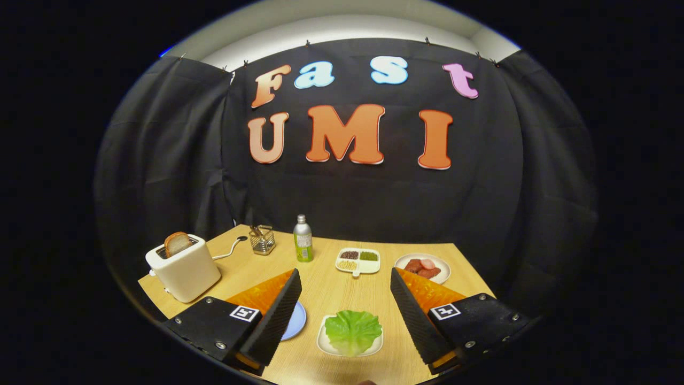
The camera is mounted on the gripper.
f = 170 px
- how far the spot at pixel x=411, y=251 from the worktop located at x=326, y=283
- approx 348mm
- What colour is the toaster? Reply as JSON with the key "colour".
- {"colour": "white"}
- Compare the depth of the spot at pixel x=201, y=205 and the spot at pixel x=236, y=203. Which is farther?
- Looks like the spot at pixel x=236, y=203.
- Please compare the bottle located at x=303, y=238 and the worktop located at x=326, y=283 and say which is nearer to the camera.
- Pretty sure it's the worktop.
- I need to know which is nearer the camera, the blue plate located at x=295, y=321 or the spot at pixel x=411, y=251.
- Going with the blue plate located at x=295, y=321.
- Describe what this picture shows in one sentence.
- A fisheye view past two gripper jaws shows a table with a toaster, a bottle and several dishes of food, in front of a black curtain with large colourful letters on it.
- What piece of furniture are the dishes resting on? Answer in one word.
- Table
